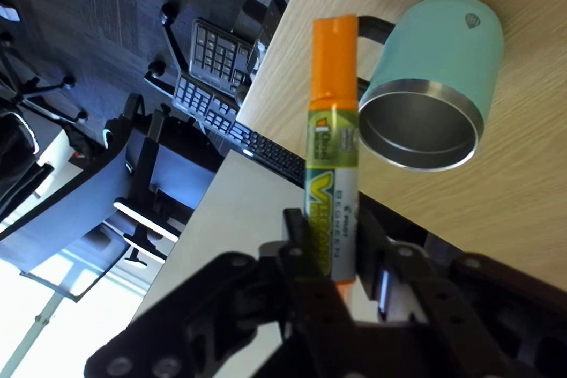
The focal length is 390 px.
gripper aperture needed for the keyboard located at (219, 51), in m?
0.112 m
